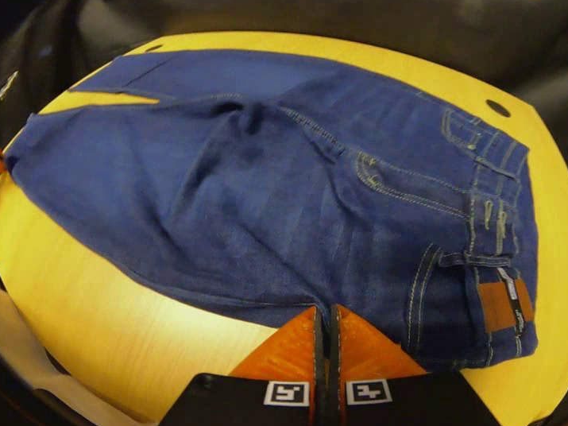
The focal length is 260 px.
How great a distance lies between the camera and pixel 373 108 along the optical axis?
0.247m

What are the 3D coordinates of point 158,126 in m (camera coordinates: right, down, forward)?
(-0.149, -0.109, 0.254)

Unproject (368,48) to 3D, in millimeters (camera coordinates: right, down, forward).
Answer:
(152, -377, 388)

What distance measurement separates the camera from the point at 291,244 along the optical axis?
171 millimetres

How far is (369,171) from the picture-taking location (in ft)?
0.662

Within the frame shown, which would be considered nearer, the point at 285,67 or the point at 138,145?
the point at 138,145

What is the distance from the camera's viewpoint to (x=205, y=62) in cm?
34.2

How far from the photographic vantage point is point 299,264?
0.163 meters

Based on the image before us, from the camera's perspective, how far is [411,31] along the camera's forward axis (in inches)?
13.34

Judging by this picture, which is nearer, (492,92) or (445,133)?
(445,133)

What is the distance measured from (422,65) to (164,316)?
1.837 feet

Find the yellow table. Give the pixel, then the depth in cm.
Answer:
[134,327], 15.2 cm

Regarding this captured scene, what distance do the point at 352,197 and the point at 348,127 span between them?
3.62 inches

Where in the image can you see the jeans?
(261, 200)

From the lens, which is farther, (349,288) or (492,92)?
(492,92)

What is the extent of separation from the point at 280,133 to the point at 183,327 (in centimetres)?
20.1

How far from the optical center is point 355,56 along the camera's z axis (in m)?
0.360

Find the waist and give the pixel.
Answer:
(500,232)

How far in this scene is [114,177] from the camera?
219 millimetres

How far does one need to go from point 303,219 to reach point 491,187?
0.625 ft
